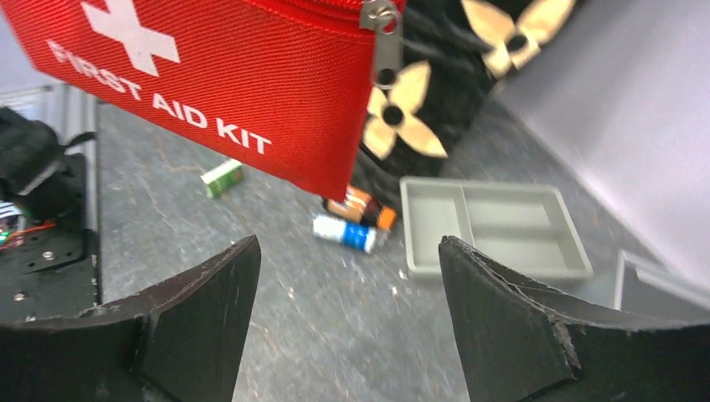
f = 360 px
<question>do i go right to grab the grey divided tray @ (509, 218)?</question>
<answer>Yes</answer>
<question>What is the Euclidean distance from the gripper fingertips to the small green box @ (220, 179)?</question>
<answer>41.5 centimetres</answer>
<question>lateral offset of the orange cap @ (388, 215) from the gripper fingers?</question>
<answer>4.8 centimetres to the right</answer>
<question>How far does the grey divided tray @ (509, 218) lie from the point of view of this shot?</question>
<answer>53.0 centimetres</answer>
